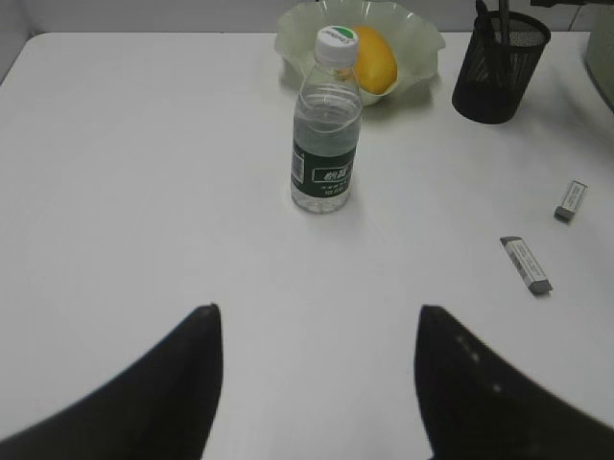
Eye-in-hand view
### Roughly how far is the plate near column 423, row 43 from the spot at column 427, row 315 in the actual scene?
Approximately 56.0 centimetres.

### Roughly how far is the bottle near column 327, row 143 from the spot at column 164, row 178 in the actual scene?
Approximately 18.4 centimetres.

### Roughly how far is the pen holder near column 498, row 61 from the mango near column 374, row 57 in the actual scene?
Approximately 13.5 centimetres.

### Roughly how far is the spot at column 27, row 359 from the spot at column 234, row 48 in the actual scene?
Approximately 45.8 centimetres.

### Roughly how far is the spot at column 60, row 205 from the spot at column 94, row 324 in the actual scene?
Approximately 13.8 centimetres.

